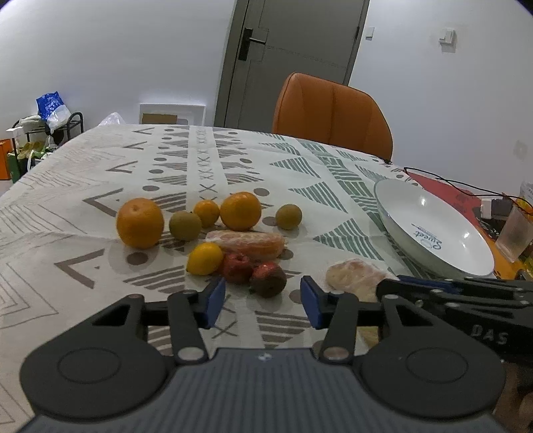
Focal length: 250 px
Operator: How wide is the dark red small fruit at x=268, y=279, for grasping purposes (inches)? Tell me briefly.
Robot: Best guess: 1.0 inches.
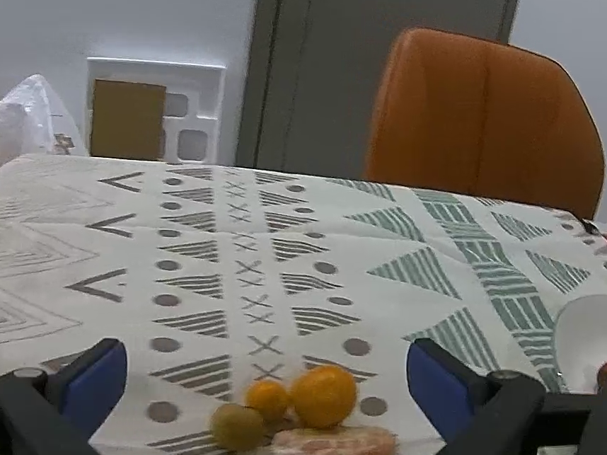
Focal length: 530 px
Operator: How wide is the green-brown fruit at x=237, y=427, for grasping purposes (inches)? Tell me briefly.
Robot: Best guess: 1.1 inches.
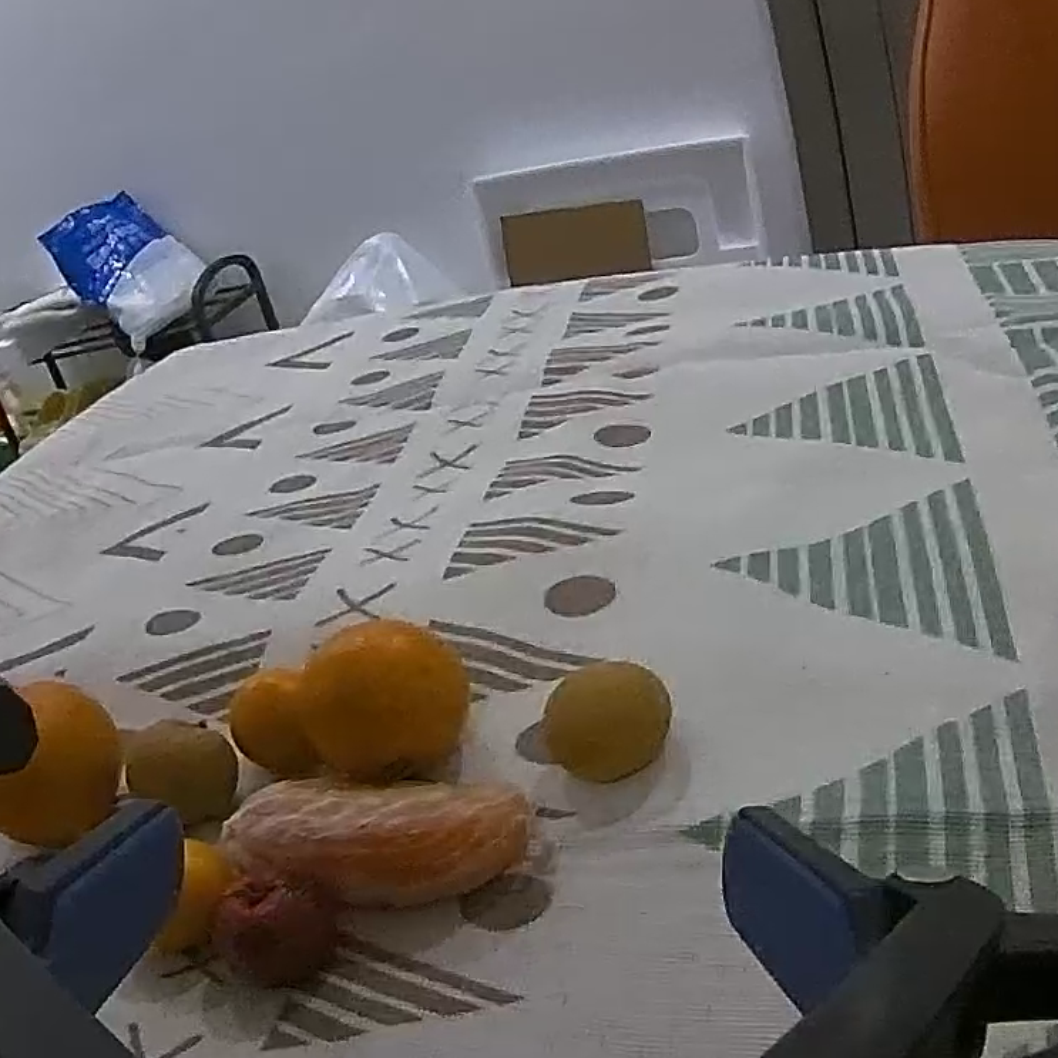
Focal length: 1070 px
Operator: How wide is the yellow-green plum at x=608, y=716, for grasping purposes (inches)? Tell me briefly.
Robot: Best guess: 1.0 inches.
